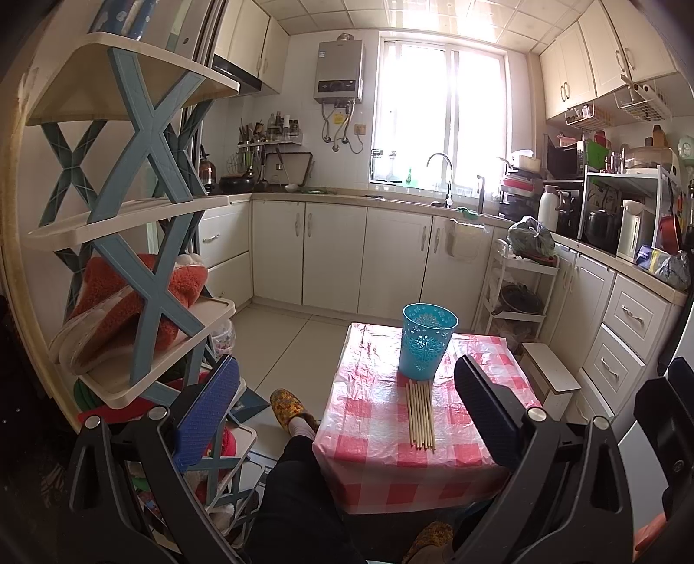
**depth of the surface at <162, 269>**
approx. 0.8ft

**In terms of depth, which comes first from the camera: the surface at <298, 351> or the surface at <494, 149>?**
the surface at <298, 351>

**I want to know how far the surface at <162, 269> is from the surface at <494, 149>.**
approx. 7.4ft

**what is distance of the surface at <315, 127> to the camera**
approx. 6.1ft

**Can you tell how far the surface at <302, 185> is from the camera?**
approx. 6.3ft

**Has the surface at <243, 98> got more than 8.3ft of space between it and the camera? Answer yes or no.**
no

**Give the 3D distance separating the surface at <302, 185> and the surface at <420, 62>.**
approx. 4.8ft

